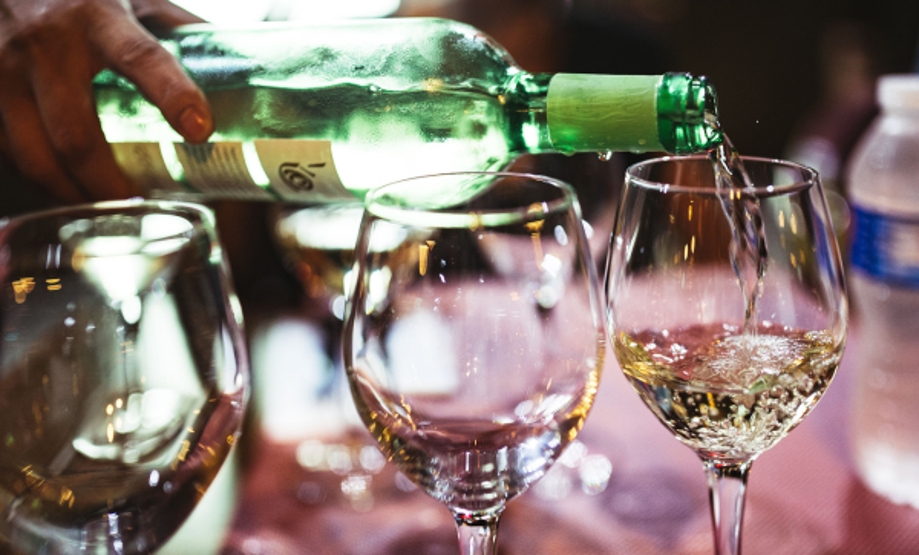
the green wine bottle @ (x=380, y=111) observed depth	21.8 in
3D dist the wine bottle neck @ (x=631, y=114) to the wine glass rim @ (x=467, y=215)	3.7 in
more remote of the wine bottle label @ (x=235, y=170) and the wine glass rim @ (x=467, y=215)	the wine bottle label
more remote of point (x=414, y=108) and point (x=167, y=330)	point (x=414, y=108)
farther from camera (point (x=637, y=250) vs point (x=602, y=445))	point (x=602, y=445)
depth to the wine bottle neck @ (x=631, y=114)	19.4 in
